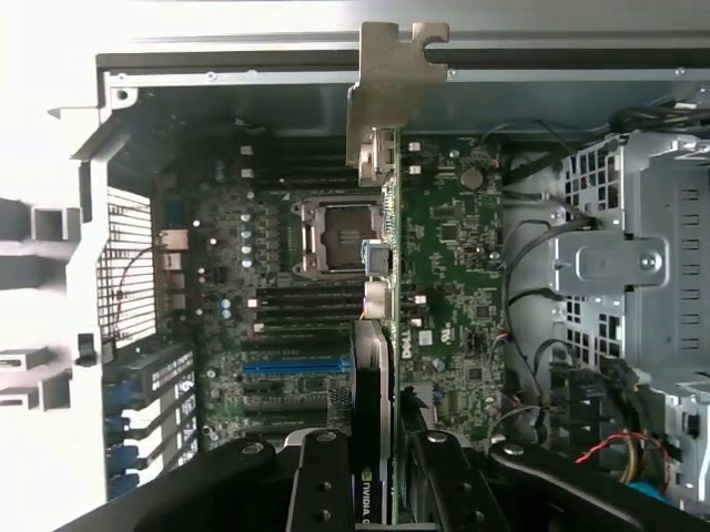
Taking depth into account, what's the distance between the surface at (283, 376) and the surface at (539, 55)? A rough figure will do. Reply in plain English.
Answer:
About 13 inches, straight-line.
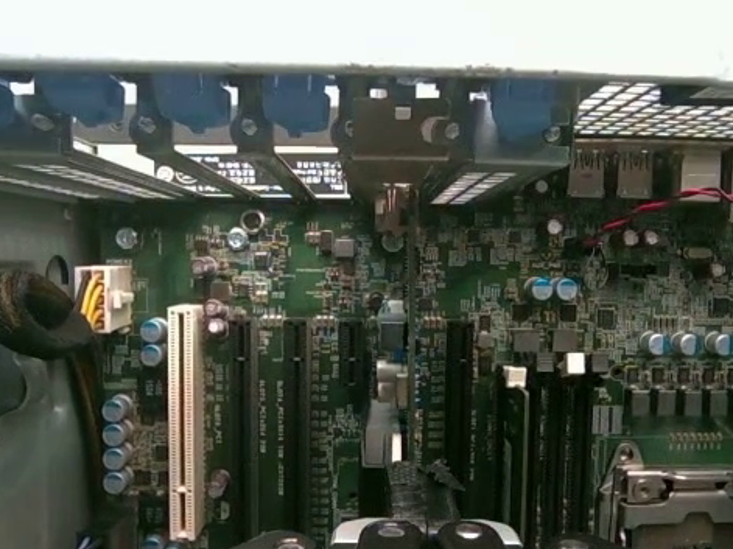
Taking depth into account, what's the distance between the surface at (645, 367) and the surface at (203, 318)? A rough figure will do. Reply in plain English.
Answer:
About 7 inches, straight-line.
